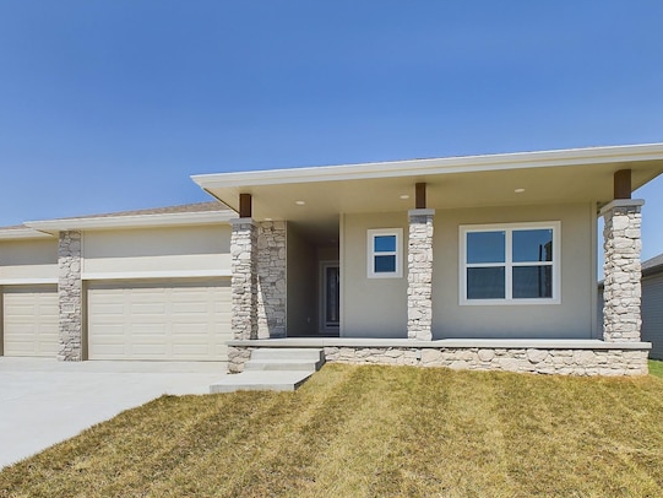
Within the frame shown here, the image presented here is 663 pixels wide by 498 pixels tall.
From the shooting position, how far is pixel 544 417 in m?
4.94

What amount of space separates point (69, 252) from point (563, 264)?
1290 centimetres

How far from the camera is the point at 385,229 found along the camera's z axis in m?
9.70

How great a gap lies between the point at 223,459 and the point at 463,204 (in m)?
7.31

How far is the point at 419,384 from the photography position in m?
6.42

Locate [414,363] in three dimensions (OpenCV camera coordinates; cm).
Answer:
(163, 223, 764)

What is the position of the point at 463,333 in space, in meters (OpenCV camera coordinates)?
(3.06, 1.94, 9.05)

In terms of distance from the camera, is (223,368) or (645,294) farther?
(645,294)

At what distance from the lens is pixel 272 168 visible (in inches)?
310

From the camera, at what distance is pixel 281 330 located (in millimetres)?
10346

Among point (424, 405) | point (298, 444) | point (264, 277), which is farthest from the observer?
point (264, 277)

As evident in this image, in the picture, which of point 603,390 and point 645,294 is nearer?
point 603,390

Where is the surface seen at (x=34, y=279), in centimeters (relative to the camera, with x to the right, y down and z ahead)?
(-899, 91, 1216)

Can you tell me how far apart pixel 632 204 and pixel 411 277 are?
4185 millimetres

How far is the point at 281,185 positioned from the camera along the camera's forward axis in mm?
7930

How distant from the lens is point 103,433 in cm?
465

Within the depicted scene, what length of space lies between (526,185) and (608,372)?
3.72 meters

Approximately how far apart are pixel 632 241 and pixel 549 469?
5.41 m

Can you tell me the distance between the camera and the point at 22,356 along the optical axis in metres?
12.2

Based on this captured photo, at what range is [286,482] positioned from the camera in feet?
11.4

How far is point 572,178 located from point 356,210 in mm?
4561

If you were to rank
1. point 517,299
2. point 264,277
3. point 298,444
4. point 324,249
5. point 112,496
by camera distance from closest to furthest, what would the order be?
point 112,496, point 298,444, point 517,299, point 264,277, point 324,249
